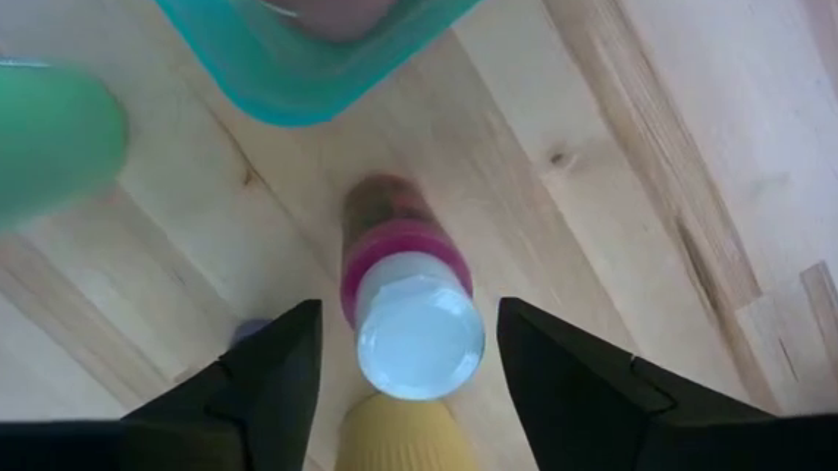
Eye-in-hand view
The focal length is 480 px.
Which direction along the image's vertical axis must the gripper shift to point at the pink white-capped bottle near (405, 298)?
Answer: It has to go up to point at the pink white-capped bottle near (405, 298).
